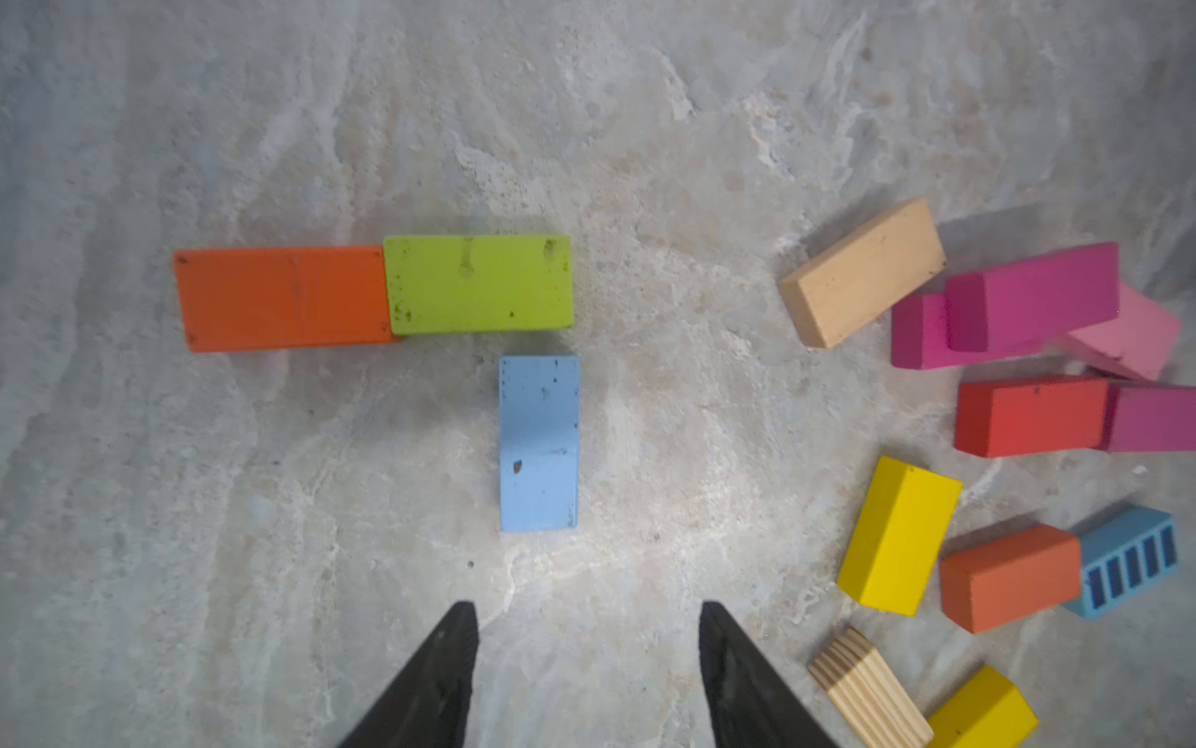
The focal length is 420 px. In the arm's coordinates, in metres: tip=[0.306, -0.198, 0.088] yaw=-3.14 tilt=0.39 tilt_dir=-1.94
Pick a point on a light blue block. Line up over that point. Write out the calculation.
Light blue block: at (540, 444)
Going straight down, the gripper lands at: (565, 509)
Error right in the picture ≈ -0.009 m
Error up in the picture ≈ 0.024 m
Picture right, in the arm's axes = (cos(yaw), sin(yaw)) = (cos(-3.14), sin(-3.14)) = (-1.000, -0.002)
Picture up, in the arm's axes = (-sin(yaw), cos(yaw)) = (0.002, -1.000)
Move = error right × picture right + error up × picture up = -0.009 × (-1.000, -0.002) + 0.024 × (0.002, -1.000) = (0.009, -0.024) m
New position = tip + move = (0.306, -0.198) + (0.009, -0.024) = (0.315, -0.222) m
Length of the move = √(0.009² + (-0.024)²) = 0.026 m
Lined up before moving (within 0.02 m)? 0.026 ≥ 0.02, so no
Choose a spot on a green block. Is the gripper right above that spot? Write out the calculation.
Green block: at (478, 285)
Going straight down, the gripper lands at: (565, 509)
Error right in the picture ≈ -0.029 m
Error up in the picture ≈ 0.076 m
Picture right, in the arm's axes = (cos(yaw), sin(yaw)) = (cos(-3.14), sin(-3.14)) = (-1.000, -0.002)
Picture up, in the arm's axes = (-sin(yaw), cos(yaw)) = (0.002, -1.000)
Move = error right × picture right + error up × picture up = -0.029 × (-1.000, -0.002) + 0.076 × (0.002, -1.000) = (0.029, -0.076) m
New position = tip + move = (0.306, -0.198) + (0.029, -0.076) = (0.335, -0.274) m
Length of the move = √(0.029² + (-0.076)²) = 0.081 m
Lined up (within 0.02 m)? 0.081 ≥ 0.02, so no
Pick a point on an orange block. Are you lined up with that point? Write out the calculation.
Orange block: at (281, 297)
Going straight down, the gripper lands at: (565, 509)
Error right in the picture ≈ -0.090 m
Error up in the picture ≈ 0.072 m
Picture right, in the arm's axes = (cos(yaw), sin(yaw)) = (cos(-3.14), sin(-3.14)) = (-1.000, -0.002)
Picture up, in the arm's axes = (-sin(yaw), cos(yaw)) = (0.002, -1.000)
Move = error right × picture right + error up × picture up = -0.090 × (-1.000, -0.002) + 0.072 × (0.002, -1.000) = (0.090, -0.072) m
New position = tip + move = (0.306, -0.198) + (0.090, -0.072) = (0.396, -0.270) m
Length of the move = √(0.090² + (-0.072)²) = 0.115 m
Lined up (within 0.02 m)? 0.115 ≥ 0.02, so no
